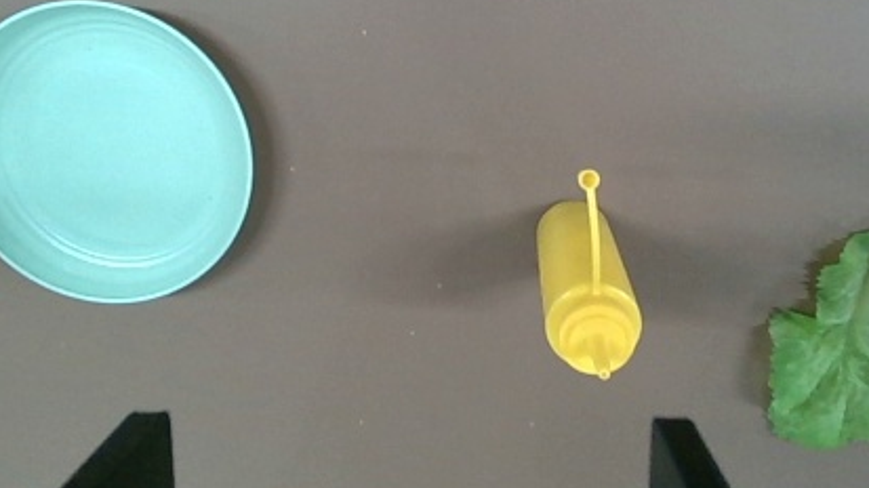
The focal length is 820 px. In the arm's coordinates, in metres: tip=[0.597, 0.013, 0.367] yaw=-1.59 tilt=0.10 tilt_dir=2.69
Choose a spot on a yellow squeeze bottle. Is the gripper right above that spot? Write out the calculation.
Yellow squeeze bottle: at (590, 310)
Where the gripper would land: (472, 117)
Error right in the picture ≈ 0.059 m
Error up in the picture ≈ -0.069 m
Picture right, in the arm's axes = (cos(yaw), sin(yaw)) = (cos(-1.59), sin(-1.59)) = (-0.019, -1.000)
Picture up, in the arm's axes = (-sin(yaw), cos(yaw)) = (1.000, -0.019)
Move = error right · picture right + error up · picture up = 0.059 · (-0.019, -1.000) + (-0.069) · (1.000, -0.019) = (-0.070, -0.058) m
New position = tip + move = (0.597, 0.013) + (-0.070, -0.058) = (0.527, -0.045) m
Distance to move = √((-0.070)² + (-0.058)²) = 0.091 m
Lined up (within 0.02 m)? 0.091 ≥ 0.02, so no
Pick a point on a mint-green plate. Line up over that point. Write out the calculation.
Mint-green plate: at (95, 135)
Where the gripper would land: (472, 117)
Error right in the picture ≈ -0.247 m
Error up in the picture ≈ -0.011 m
Picture right, in the arm's axes = (cos(yaw), sin(yaw)) = (cos(-1.59), sin(-1.59)) = (-0.019, -1.000)
Picture up, in the arm's axes = (-sin(yaw), cos(yaw)) = (1.000, -0.019)
Move = error right · picture right + error up · picture up = -0.247 · (-0.019, -1.000) + (-0.011) · (1.000, -0.019) = (-0.006, 0.247) m
New position = tip + move = (0.597, 0.013) + (-0.006, 0.247) = (0.591, 0.260) m
Distance to move = √((-0.006)² + 0.247²) = 0.247 m
Lined up before moving (within 0.02 m)? 0.247 ≥ 0.02, so no
